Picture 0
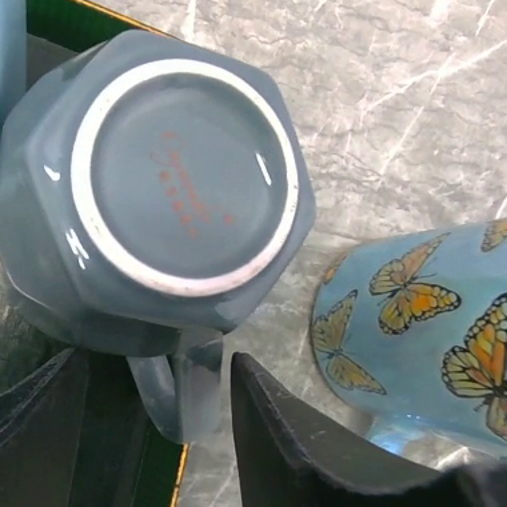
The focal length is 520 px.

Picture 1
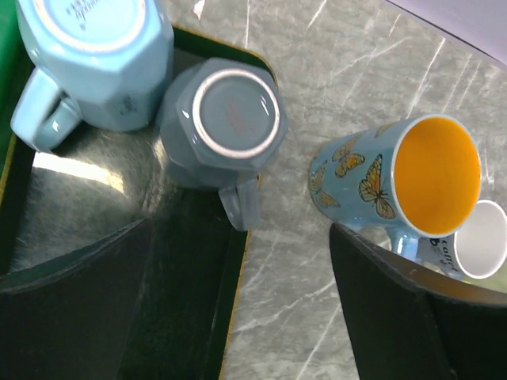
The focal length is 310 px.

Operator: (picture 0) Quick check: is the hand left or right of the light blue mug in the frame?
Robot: left
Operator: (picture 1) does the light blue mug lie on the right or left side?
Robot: right
